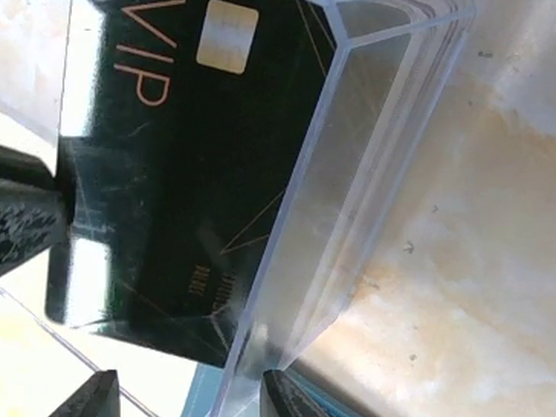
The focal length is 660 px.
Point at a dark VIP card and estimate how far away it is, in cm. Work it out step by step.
Position in the image: (200, 49)
Edge pixels: (60, 122), (287, 184)
Apparent size = √((287 - 60)² + (184 - 122)²) = 235 px
Real size ≈ 4.3 cm
Depth = focal length · real size / apparent size = 660 · 4.3 / 235 = 12.1 cm
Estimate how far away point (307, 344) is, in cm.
19.2
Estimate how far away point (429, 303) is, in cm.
16.4
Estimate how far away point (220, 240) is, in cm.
13.1
